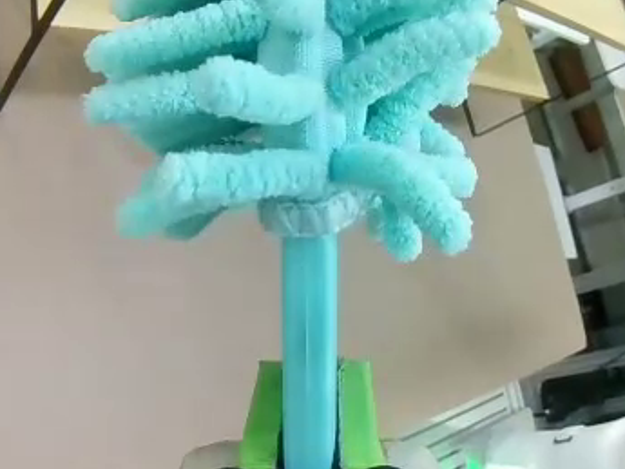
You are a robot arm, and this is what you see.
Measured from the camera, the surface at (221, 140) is 104 millimeters away.
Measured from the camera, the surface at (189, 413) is 652 millimeters away.
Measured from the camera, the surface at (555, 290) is 1167 millimeters away.
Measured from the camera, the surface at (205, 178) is 94 millimeters away.
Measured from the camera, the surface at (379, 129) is 105 millimeters away.
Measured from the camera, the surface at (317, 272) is 113 millimeters away.
